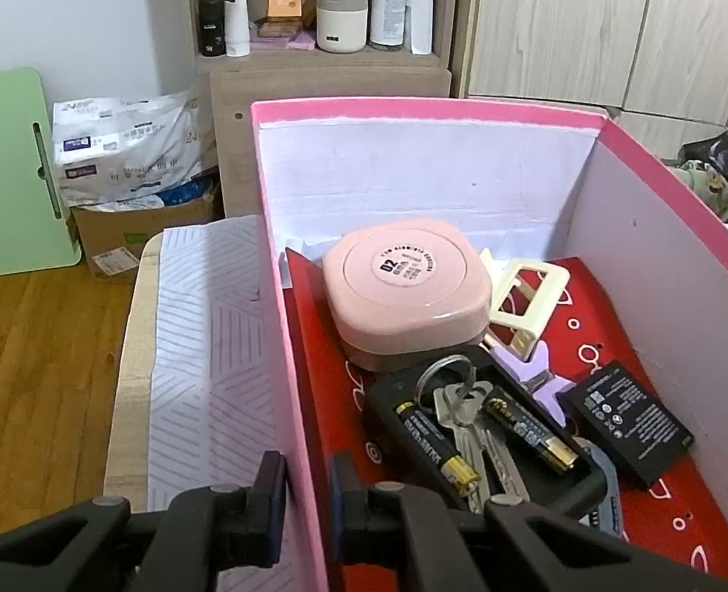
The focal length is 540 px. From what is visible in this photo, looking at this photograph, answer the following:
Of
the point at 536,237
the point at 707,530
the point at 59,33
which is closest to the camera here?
the point at 707,530

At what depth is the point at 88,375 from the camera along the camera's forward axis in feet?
3.571

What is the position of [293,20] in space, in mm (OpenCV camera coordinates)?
(-127, -550, 968)

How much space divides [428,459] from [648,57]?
1.130 m

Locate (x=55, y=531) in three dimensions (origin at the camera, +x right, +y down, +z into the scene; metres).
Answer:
(-0.049, 0.038, 0.071)

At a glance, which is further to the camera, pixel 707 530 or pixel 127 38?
pixel 127 38

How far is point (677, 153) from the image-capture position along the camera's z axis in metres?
1.140

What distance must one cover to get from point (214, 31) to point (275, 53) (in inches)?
4.88

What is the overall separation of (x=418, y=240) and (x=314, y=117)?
79 millimetres

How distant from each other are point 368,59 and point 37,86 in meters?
0.801

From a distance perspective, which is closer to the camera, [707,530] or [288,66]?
[707,530]

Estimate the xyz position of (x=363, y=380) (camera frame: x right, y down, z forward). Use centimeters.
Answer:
(0.0, 3.7, 23.9)

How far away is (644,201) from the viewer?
26.3 cm

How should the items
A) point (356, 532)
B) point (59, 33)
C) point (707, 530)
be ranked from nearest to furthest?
point (356, 532) → point (707, 530) → point (59, 33)

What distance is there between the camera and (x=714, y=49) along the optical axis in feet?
3.121

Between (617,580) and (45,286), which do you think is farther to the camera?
(45,286)

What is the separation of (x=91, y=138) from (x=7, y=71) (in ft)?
1.214

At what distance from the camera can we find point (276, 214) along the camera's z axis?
287 mm

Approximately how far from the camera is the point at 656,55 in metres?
0.955

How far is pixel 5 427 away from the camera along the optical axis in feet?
3.162

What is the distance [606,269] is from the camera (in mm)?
304

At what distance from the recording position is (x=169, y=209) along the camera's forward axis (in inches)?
46.15

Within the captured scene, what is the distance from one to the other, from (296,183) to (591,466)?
0.196 metres
